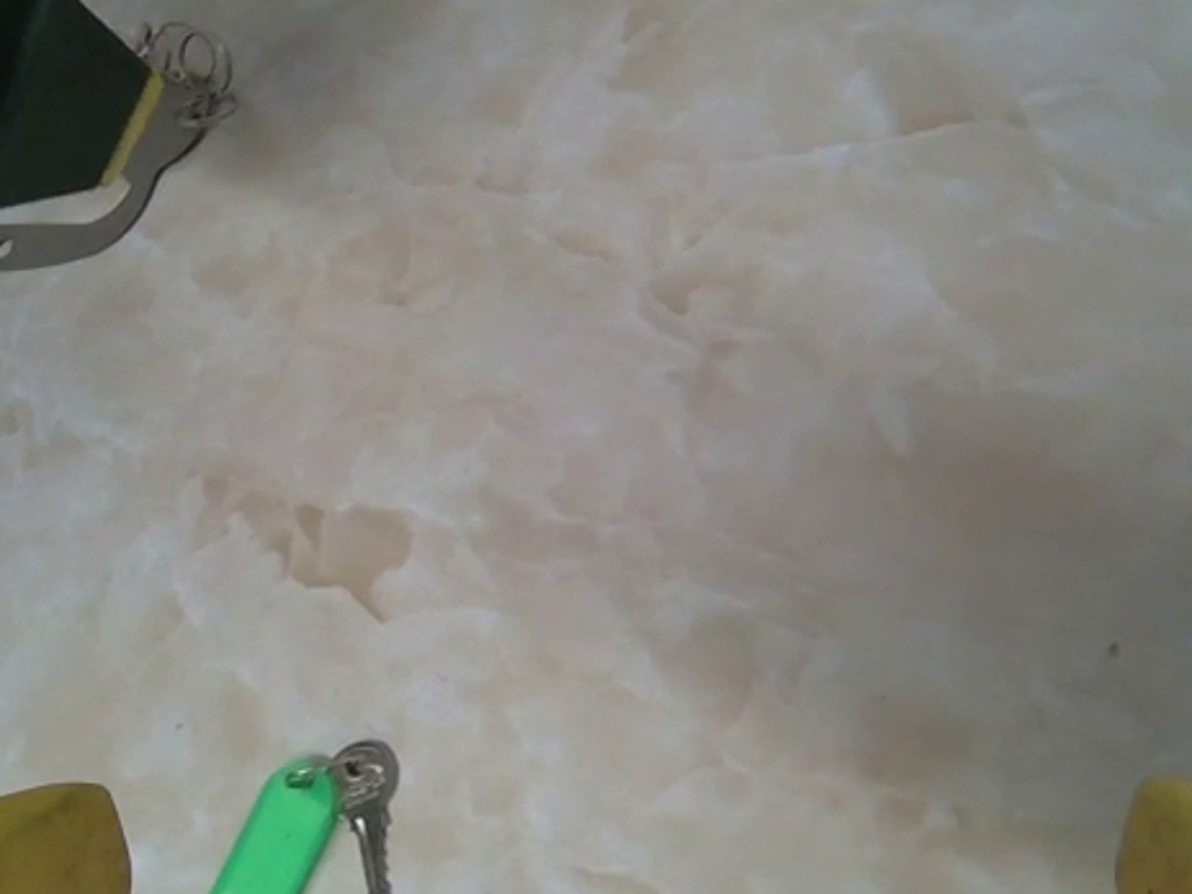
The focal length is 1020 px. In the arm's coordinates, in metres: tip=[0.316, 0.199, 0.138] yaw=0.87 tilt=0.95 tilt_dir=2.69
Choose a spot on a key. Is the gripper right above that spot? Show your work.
Key: pixel (364, 771)
Where the gripper would land: (831, 892)
Error right in the image ≈ -0.109 m
Error up in the image ≈ 0.028 m
Image right, in the arm's axes = (cos(yaw), sin(yaw)) = (cos(0.87), sin(0.87)) = (0.645, 0.764)
Image up, in the arm's axes = (-sin(yaw), cos(yaw)) = (-0.764, 0.645)
Move = error right × image right + error up × image up = -0.109 × (0.645, 0.764) + 0.028 × (-0.764, 0.645) = (-0.092, -0.065) m
Target = tip + move = (0.316, 0.199) + (-0.092, -0.065) = (0.224, 0.134) m
Distance to move = √((-0.092)² + (-0.065)²) = 0.113 m
Lined up (within 0.02 m)? 0.113 ≥ 0.02, so no
